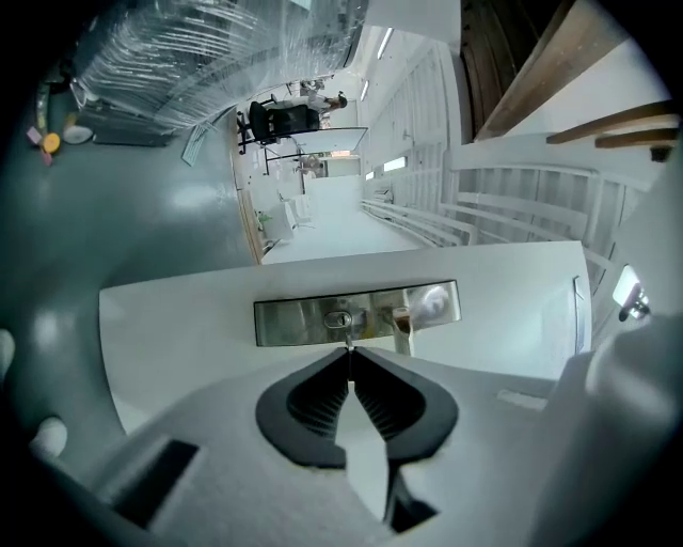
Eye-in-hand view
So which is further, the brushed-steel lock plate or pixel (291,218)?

Pixel (291,218)

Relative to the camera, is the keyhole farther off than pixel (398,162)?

No

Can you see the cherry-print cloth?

No

